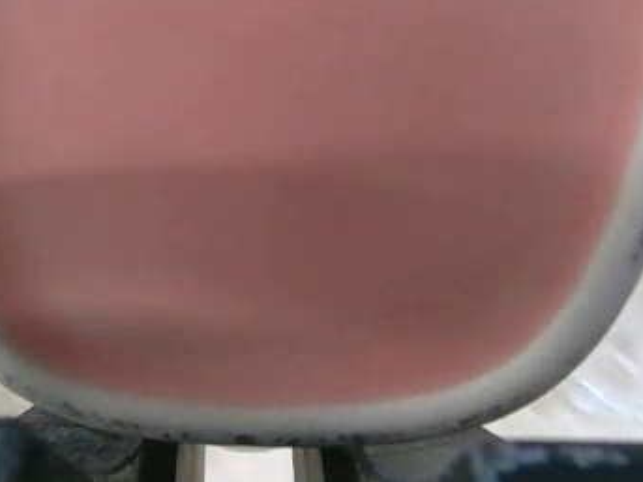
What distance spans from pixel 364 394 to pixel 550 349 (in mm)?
17

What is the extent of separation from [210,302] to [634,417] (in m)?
0.270

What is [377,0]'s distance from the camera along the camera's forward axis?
62mm

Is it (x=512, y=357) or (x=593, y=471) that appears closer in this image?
(x=593, y=471)

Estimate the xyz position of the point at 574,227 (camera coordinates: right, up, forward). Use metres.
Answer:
(0.021, 0.001, 0.072)

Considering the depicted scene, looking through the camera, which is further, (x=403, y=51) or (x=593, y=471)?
(x=403, y=51)

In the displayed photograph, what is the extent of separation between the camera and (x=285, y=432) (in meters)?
0.078

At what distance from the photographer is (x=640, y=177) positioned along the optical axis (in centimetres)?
7.0

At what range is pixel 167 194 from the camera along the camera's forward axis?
0.066 m

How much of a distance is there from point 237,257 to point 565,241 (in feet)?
0.093

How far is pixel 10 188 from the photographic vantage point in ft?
0.211

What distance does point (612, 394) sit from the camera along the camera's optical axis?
30.8 centimetres

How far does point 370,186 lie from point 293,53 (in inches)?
0.51

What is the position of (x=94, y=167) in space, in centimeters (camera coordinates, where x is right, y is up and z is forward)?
(-1.8, 0.6, 6.5)

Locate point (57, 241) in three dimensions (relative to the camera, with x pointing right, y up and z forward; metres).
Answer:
(-0.022, 0.000, 0.067)

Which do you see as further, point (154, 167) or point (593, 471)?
point (154, 167)

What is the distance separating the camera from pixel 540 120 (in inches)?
2.65

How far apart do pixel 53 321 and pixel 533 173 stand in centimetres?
4.3

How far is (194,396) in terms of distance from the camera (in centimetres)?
7.5

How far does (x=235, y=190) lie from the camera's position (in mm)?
67

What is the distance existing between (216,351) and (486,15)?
0.037 metres
